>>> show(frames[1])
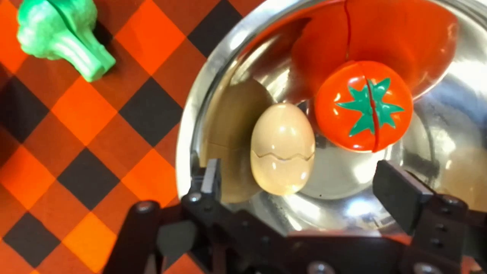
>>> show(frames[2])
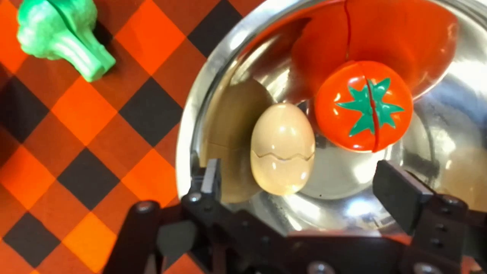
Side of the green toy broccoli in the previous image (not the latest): left.
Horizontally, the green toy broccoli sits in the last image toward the left.
